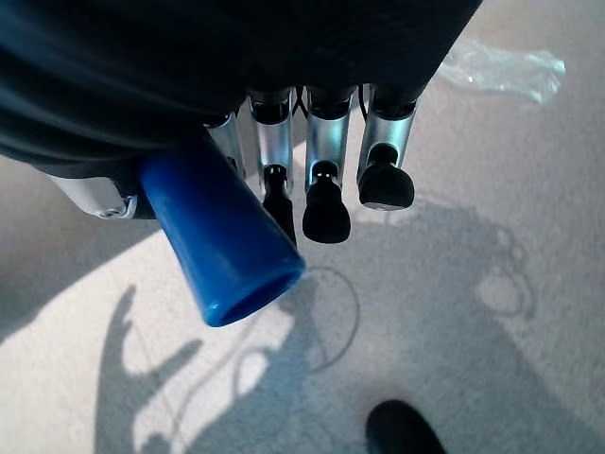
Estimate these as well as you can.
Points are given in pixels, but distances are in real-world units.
The Euclidean distance from pixel (484, 324) to pixel (385, 141) measures 32 centimetres.
Out of pixel (385, 141) and pixel (233, 210), closest to the camera is pixel (233, 210).
Of pixel (484, 324) and pixel (48, 161), nearest the camera position is pixel (48, 161).
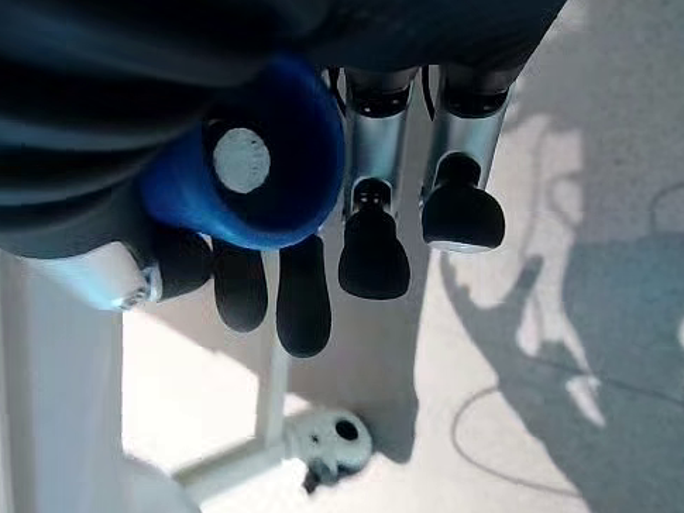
The Euclidean distance from pixel (444, 220) to pixel (645, 164) measures 48 centimetres.
Out of pixel (487, 461) and pixel (645, 164), closest to the camera is pixel (645, 164).
Of pixel (508, 265) and pixel (485, 155), nearest the camera position is pixel (485, 155).
